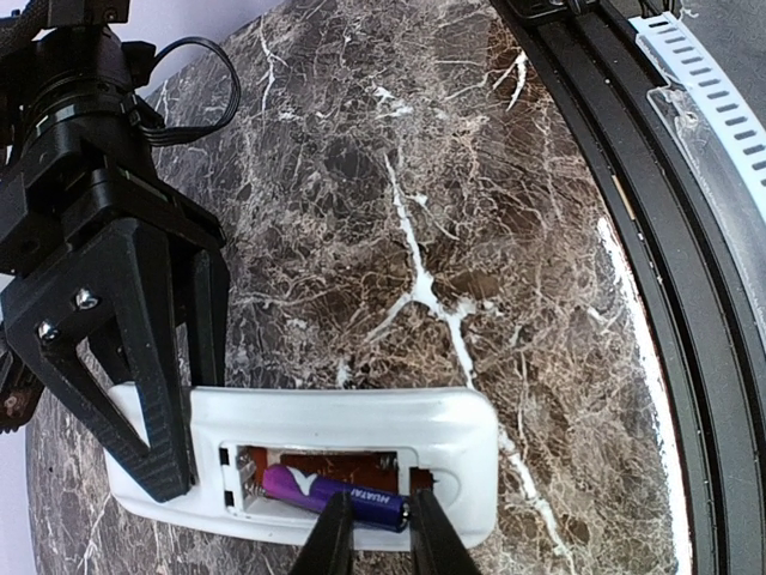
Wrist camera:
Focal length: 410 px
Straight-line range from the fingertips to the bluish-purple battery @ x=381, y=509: 11 mm.
